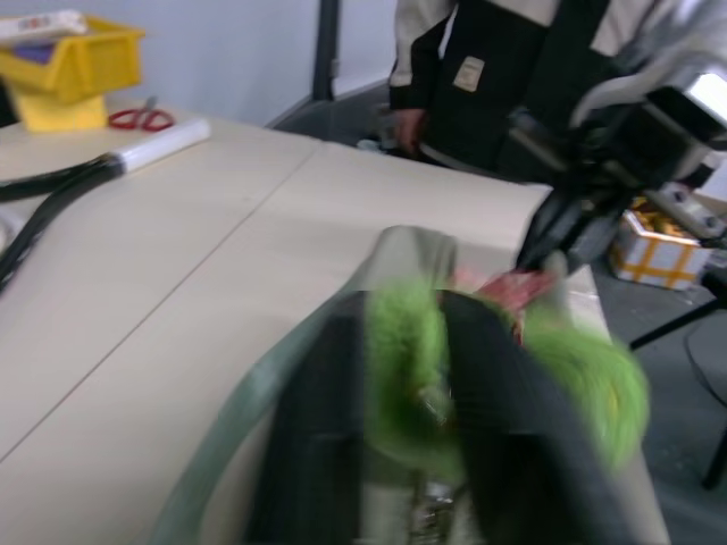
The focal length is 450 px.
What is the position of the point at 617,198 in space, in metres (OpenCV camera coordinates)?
(0.134, -0.043, 0.233)

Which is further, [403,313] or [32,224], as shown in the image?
[32,224]

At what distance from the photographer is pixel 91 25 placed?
0.65 metres

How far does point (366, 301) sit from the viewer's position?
9.5 cm

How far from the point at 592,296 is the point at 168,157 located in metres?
0.54

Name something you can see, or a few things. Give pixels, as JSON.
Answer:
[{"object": "dark jacket", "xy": [500, 68]}]

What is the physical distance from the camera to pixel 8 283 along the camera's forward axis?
13.99 inches

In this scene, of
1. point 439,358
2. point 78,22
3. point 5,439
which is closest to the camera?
point 439,358

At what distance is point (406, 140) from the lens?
0.87 m

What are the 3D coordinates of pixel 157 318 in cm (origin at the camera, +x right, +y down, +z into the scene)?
(-16.4, 3.2, 35.4)

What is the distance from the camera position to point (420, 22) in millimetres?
777

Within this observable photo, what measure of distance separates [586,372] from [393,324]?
0.05 m

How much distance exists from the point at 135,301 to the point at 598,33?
2.550 ft

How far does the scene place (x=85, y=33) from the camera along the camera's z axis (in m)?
0.56

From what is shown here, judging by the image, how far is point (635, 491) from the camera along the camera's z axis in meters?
0.27

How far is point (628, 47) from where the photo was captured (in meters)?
0.70

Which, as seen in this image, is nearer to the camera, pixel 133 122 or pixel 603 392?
pixel 603 392

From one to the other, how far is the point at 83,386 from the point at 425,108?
74.1cm
